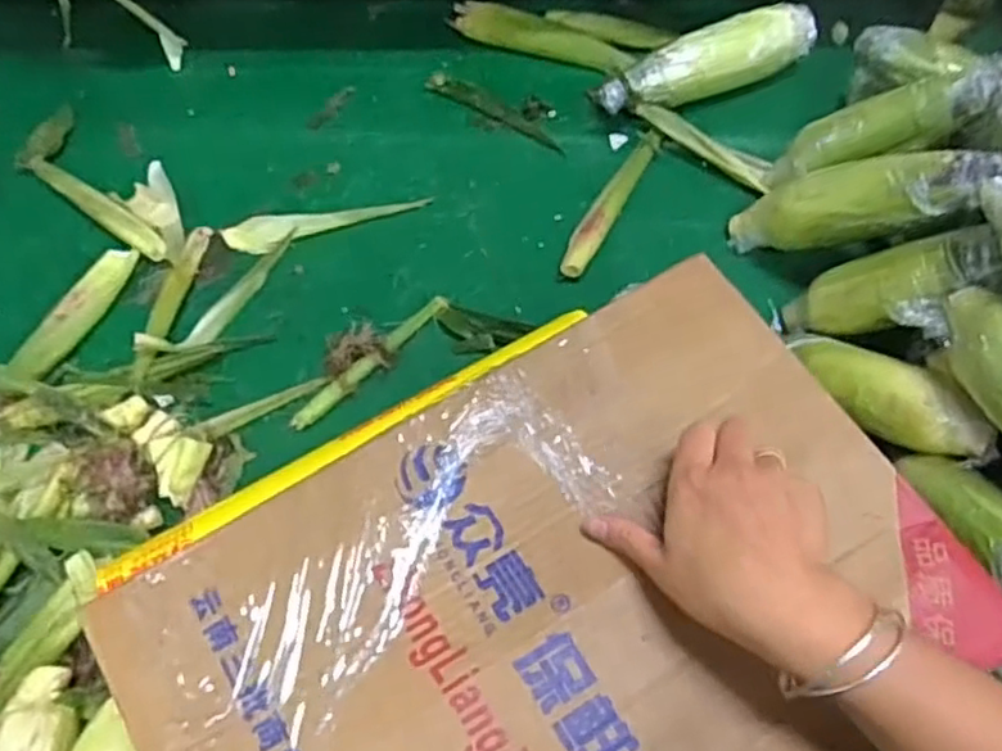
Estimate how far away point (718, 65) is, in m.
0.80
